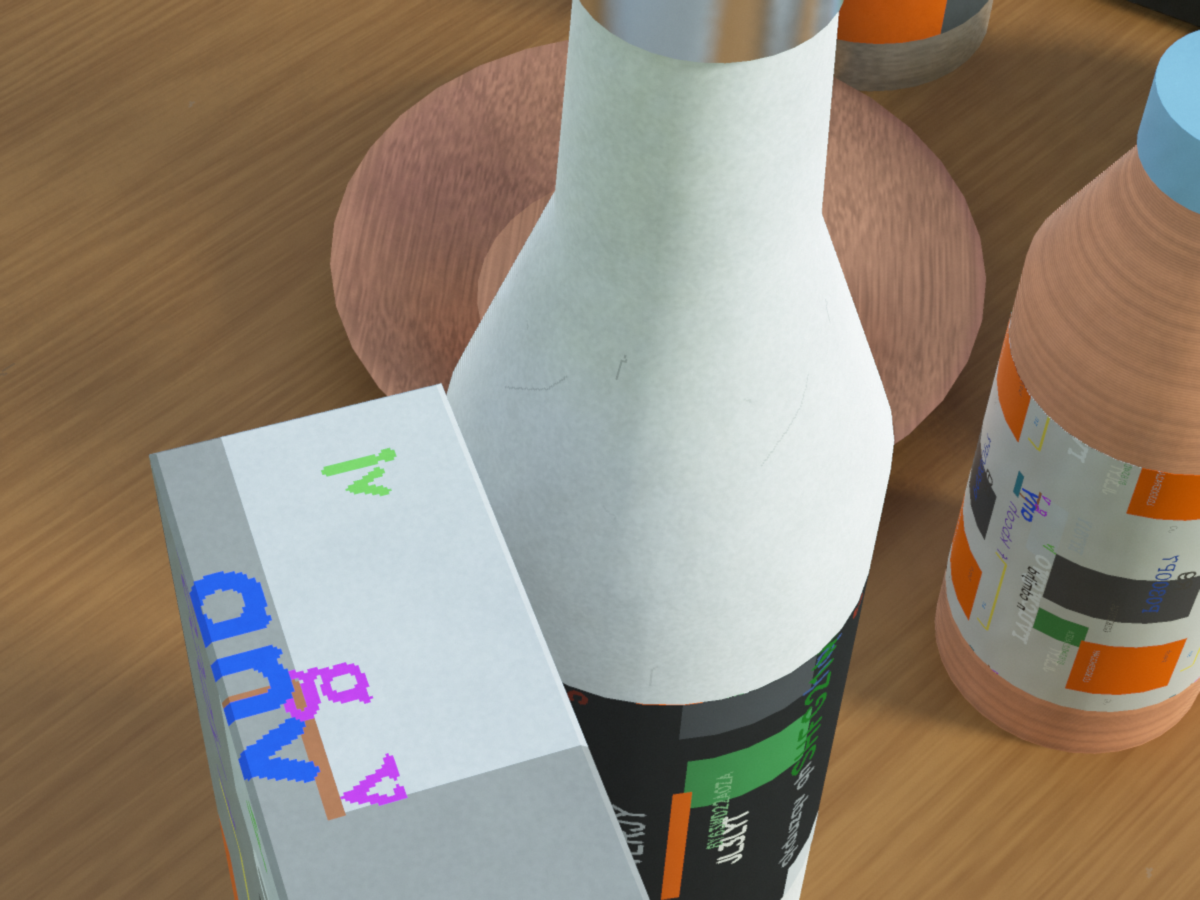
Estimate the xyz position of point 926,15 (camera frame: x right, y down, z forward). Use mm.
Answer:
(76, -102, 534)

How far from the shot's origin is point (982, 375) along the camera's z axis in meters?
0.49

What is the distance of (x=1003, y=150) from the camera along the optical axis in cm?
53.9

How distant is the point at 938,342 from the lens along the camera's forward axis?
0.48 meters

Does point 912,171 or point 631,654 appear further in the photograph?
point 912,171

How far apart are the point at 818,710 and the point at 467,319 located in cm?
18.9

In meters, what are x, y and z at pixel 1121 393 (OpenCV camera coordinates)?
(0.082, -0.009, 0.359)

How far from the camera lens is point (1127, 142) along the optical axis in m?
0.54

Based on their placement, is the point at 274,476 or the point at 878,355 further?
the point at 878,355

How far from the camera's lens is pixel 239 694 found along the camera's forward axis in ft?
0.79

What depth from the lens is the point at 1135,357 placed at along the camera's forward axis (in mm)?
356

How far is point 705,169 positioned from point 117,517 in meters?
0.24

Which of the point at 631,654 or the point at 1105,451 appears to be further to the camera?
the point at 1105,451

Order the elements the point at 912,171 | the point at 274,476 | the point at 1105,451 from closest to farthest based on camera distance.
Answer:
the point at 274,476
the point at 1105,451
the point at 912,171

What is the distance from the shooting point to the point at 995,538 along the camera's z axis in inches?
16.02

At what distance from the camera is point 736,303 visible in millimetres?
264

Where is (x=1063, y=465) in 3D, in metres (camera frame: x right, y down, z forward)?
(0.077, 0.003, 0.379)

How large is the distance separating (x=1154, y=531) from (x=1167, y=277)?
51mm

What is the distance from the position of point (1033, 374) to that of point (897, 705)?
3.59 inches

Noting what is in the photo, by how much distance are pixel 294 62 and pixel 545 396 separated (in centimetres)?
29.4

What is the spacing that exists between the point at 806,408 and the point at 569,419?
2.9 cm

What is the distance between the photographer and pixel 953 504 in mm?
472

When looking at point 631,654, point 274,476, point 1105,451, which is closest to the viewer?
point 274,476
